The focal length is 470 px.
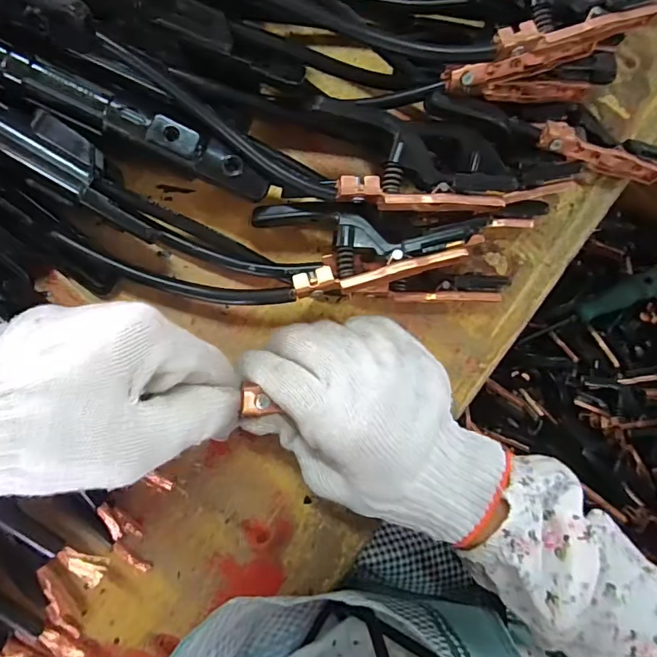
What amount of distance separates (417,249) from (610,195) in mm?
181

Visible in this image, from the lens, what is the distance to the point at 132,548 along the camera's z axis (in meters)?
0.277

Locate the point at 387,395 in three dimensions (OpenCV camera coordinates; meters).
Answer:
(0.027, 0.030, 0.228)

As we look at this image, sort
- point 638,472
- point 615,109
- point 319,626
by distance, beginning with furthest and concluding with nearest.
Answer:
point 638,472, point 615,109, point 319,626

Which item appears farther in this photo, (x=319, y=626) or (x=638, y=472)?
(x=638, y=472)

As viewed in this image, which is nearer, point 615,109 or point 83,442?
point 83,442

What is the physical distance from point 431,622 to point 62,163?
0.995 ft

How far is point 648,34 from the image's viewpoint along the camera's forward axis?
34.1cm

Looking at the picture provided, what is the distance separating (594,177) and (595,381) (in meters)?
0.295

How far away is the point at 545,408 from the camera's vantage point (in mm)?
562

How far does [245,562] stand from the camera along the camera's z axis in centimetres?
29.0

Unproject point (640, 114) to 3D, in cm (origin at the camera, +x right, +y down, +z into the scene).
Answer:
(22.2, -15.4, 34.1)

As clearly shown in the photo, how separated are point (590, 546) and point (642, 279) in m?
0.371

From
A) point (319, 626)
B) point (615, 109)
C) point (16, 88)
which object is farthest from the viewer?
point (615, 109)

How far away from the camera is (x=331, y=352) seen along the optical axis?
0.232m

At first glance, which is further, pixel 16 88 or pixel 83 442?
pixel 16 88

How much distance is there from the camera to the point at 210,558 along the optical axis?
28.6cm

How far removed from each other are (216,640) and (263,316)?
16.8cm

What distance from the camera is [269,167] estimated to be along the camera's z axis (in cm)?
24.7

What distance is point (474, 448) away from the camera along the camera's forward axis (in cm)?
26.2

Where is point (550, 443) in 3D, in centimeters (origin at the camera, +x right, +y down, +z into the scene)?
(23.8, 12.1, 53.8)

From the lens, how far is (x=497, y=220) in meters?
0.305

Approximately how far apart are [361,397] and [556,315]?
15.92 inches
